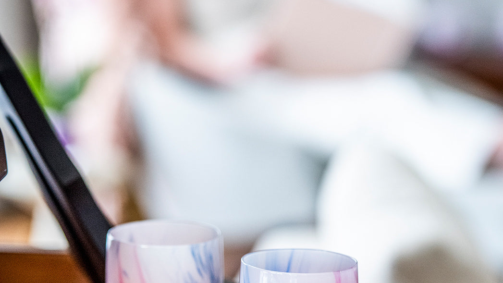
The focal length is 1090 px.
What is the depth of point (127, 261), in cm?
63.2
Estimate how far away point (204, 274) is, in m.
0.644
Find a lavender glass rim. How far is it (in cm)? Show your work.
Pixel: (167, 221)
Edge pixels: (106, 234), (221, 231)
Size in the image = sqrt((221 - 106)**2 + (234 - 231)**2) = 115 px
Actual size ~ 7.2 cm
Distance from the camera = focal length * actual size / size in the image = 1090 * 7.2 / 115 = 68.2 cm
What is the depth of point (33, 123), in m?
0.648
